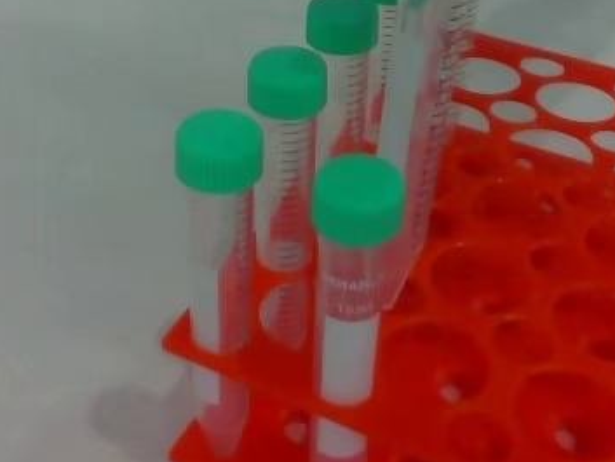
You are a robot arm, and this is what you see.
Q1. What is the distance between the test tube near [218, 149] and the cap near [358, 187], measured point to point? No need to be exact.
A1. 3 cm.

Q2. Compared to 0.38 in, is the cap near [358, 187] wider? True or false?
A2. True.

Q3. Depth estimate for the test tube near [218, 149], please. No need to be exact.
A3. 24 cm.

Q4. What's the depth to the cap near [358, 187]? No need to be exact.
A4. 23 cm.

